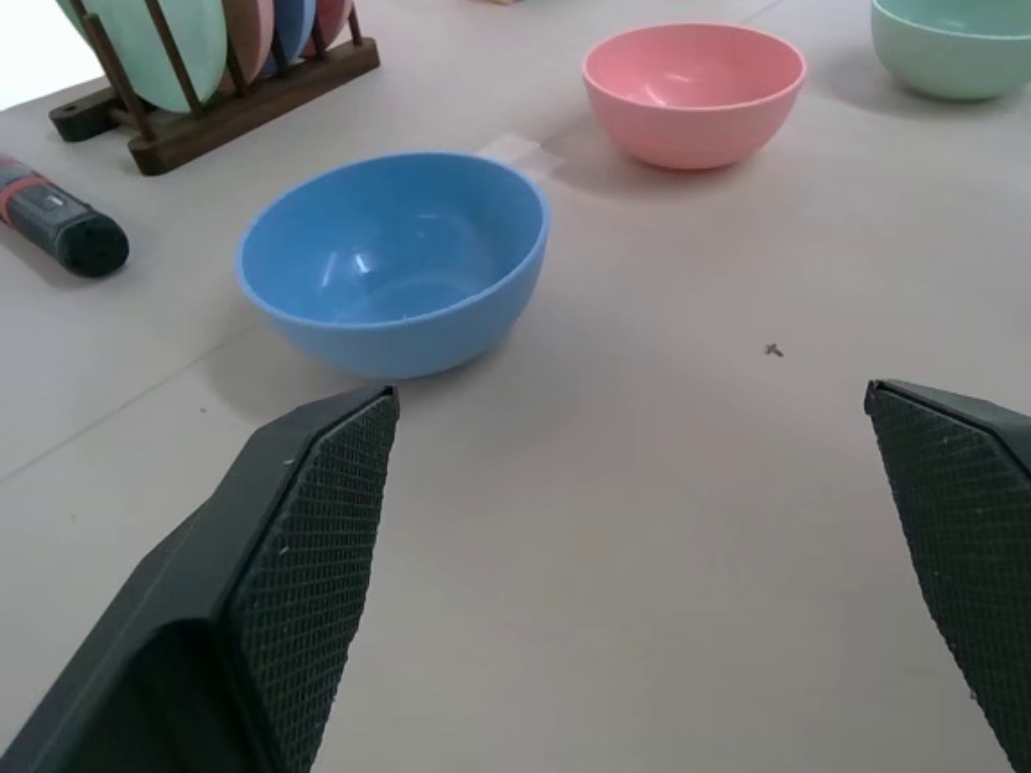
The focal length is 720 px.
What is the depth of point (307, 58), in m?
0.544
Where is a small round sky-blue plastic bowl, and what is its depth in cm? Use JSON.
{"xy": [393, 260], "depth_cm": 34.5}
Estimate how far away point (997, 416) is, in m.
0.078
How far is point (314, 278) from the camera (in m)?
0.321
